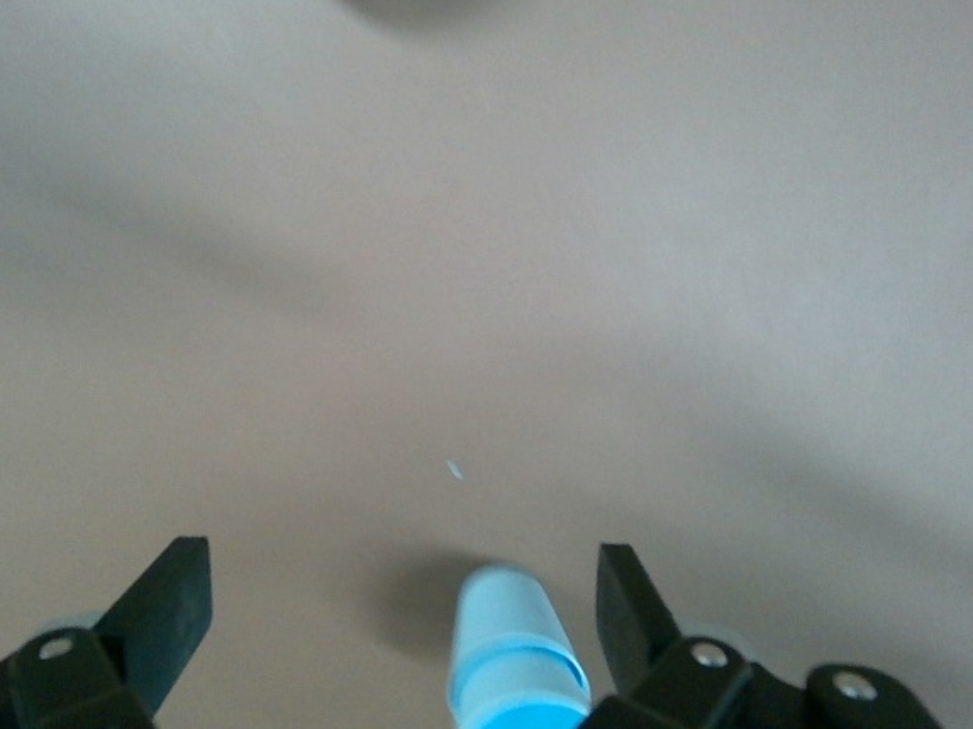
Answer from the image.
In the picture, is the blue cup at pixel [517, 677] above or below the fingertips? below
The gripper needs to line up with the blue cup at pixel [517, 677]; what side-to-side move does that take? 4.7cm to the right
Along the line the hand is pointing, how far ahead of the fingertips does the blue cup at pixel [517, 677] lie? 15.7cm
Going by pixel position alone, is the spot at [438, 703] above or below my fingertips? below
